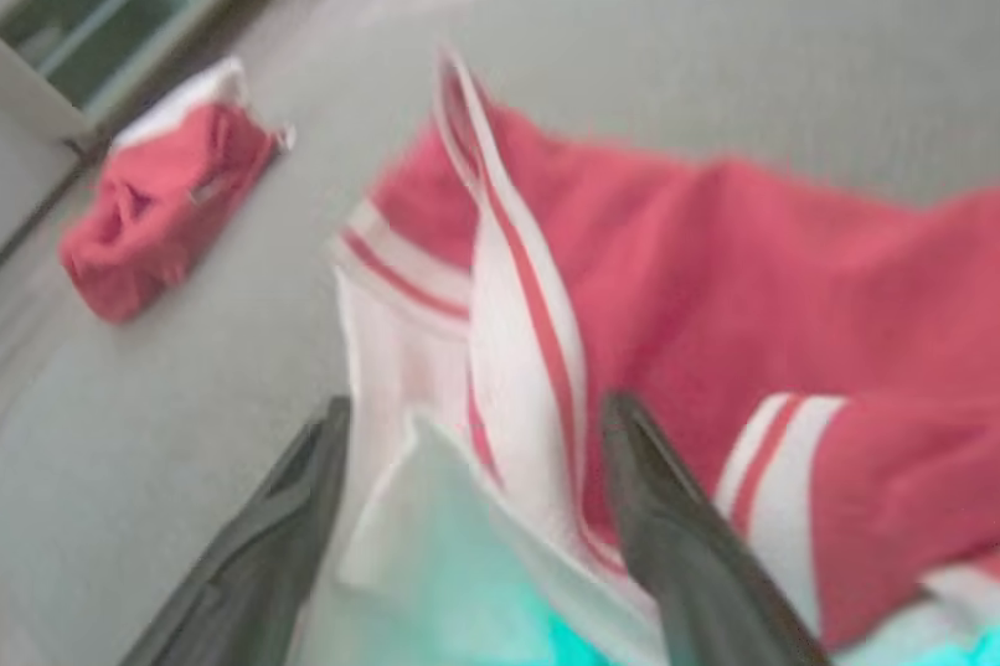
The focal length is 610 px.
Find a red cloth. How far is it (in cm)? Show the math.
Pixel: (179, 180)
Opposite edges: (86, 300), (230, 104)
Apparent span = √((230 − 86)² + (300 − 104)²) = 243 px
Physical span ≈ 15.1 cm
Depth = focal length × physical span / apparent span = 610 × 15.1 / 243 = 37.9 cm
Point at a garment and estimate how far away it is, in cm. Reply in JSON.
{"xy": [869, 316], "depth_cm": 11.9}
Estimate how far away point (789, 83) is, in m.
0.207
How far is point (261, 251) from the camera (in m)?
0.338
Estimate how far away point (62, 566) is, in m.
0.299
